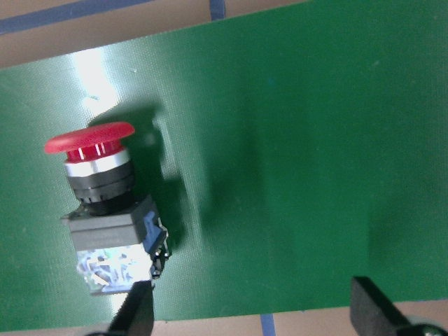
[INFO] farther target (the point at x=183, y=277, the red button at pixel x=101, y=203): point at x=183, y=277
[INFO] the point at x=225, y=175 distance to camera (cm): 16.2
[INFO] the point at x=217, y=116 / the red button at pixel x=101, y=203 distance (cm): 6.6
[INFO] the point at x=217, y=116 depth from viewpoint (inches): 6.2
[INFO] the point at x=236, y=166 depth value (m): 0.160
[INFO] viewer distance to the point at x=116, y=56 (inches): 6.1
